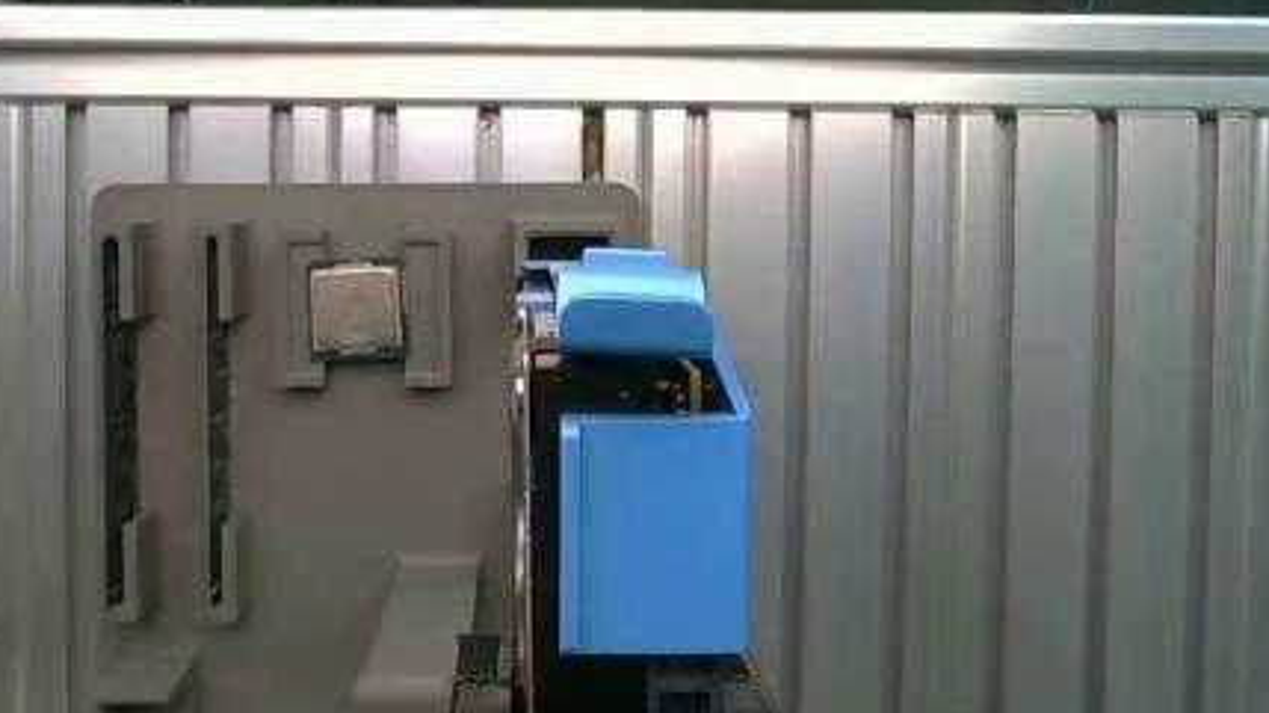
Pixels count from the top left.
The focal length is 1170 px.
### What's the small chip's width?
0.03m

